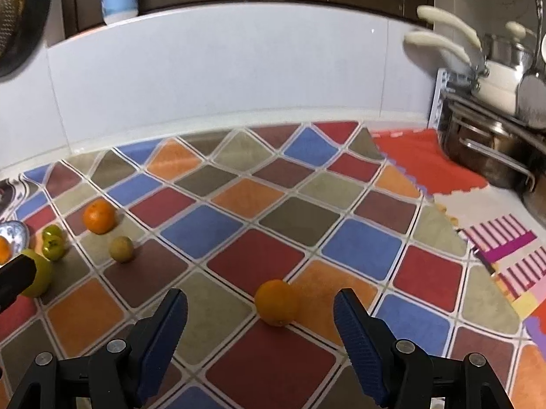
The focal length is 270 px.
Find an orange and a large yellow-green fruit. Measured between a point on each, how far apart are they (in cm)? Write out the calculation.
Orange: pixel (277, 300), depth ≈ 18.6 cm
Large yellow-green fruit: pixel (43, 268), depth ≈ 20.2 cm
Gap in the image plane ≈ 22.8 cm
Depth gap = 20.2 - 18.6 = 1.6 cm
Total distance = √(gap in the image plane² + depth gap²) = √(22.8² + 1.6²) = 22.9 cm
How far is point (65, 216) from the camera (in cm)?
31.6
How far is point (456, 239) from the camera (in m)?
0.249
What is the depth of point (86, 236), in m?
0.282
